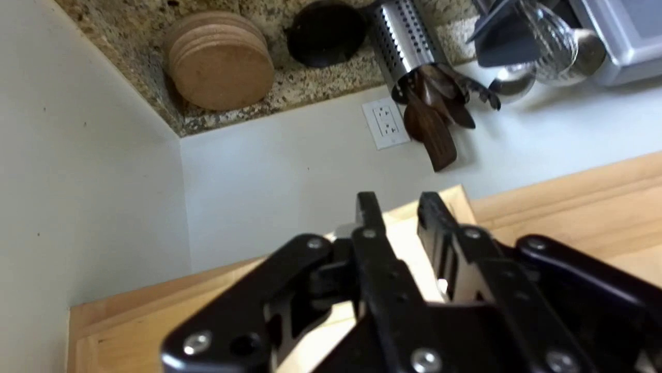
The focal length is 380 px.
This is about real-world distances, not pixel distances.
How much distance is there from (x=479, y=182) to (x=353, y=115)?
276mm

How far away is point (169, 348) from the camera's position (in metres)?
0.078

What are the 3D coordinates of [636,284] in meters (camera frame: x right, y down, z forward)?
(0.082, 0.026, 0.103)

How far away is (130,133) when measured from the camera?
22.94 inches

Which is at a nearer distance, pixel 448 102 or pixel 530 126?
pixel 448 102

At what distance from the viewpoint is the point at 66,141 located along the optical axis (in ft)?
1.416

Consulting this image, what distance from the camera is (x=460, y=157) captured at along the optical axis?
716 mm

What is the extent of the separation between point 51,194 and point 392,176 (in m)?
0.520

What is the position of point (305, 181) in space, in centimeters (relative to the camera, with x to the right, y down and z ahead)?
(-5.5, -1.3, 73.3)

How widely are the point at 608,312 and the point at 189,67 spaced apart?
67.7 cm

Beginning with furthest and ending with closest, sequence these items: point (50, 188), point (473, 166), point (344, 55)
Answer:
point (344, 55)
point (473, 166)
point (50, 188)

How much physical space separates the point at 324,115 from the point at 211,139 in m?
0.238

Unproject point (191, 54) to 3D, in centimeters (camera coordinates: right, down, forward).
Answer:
(-23.5, -22.1, 62.9)

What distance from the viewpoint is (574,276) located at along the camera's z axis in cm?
10.8

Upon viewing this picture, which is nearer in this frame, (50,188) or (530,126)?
(50,188)

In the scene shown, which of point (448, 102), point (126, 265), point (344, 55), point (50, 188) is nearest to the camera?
point (50, 188)

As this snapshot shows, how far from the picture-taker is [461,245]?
0.124m

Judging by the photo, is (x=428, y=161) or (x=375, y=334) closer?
(x=375, y=334)

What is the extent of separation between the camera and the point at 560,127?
71.9 centimetres

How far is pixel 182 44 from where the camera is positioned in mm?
636

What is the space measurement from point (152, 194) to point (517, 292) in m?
0.613

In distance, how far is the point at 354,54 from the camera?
795 mm

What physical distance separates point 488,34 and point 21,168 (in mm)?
575
